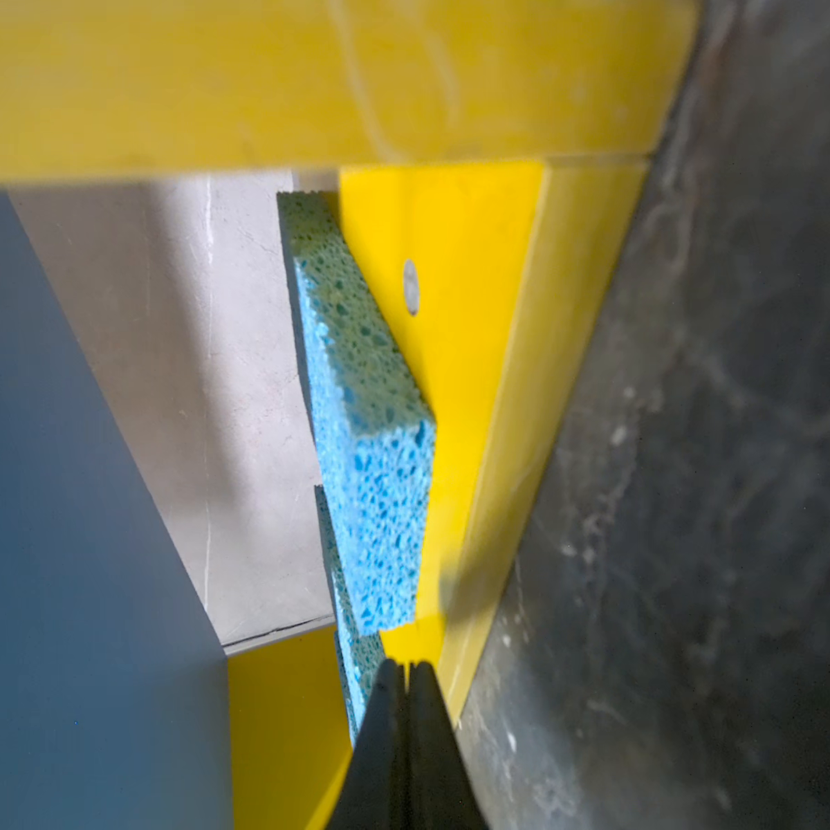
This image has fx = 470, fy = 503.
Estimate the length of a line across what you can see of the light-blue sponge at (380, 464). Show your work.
True size ≈ 11.1 cm
Opposite edges: (336, 222), (410, 622)
Size in pixels = sqrt((410 - 336)^2 + (622 - 222)^2) = 407 px
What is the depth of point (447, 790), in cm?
6.2
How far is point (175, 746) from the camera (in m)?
0.28
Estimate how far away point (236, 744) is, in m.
0.42
